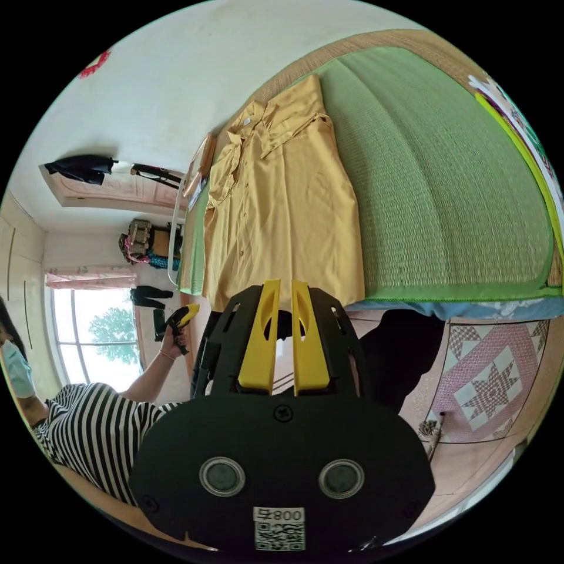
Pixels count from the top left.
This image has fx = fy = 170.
camera to pixel x=157, y=291 distance pls
Measure in cm.
313.3 centimetres.

I want to know how far pixel x=203, y=410 is from the camera. Measure in cm.
4.3 centimetres.

Is pixel x=315, y=278 less than 82 centimetres away from where the picture was taken?
Yep.

